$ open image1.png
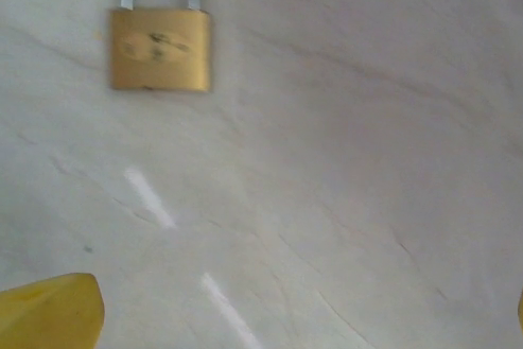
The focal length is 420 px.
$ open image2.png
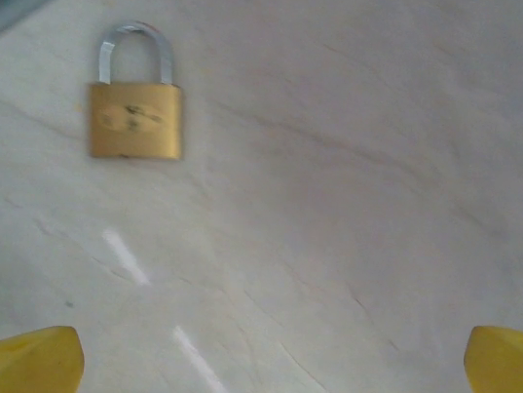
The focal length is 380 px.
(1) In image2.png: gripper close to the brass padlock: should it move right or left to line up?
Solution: left
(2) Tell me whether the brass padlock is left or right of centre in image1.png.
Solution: left
